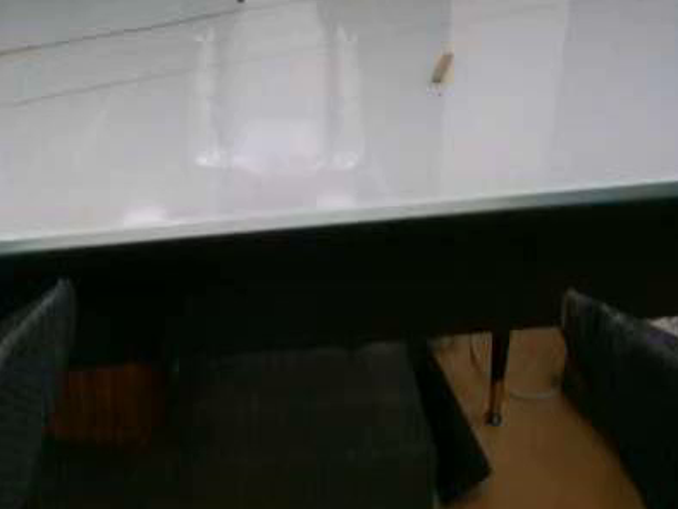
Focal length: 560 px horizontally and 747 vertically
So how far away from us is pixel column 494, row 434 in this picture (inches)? ~48.9 in.
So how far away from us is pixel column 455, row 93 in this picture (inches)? ~9.2 in.
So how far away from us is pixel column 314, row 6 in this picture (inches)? ~14.6 in.
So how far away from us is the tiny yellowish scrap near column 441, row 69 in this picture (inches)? ~10.1 in.
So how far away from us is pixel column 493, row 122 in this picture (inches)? ~8.3 in.
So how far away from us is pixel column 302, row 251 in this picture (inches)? ~6.7 in.
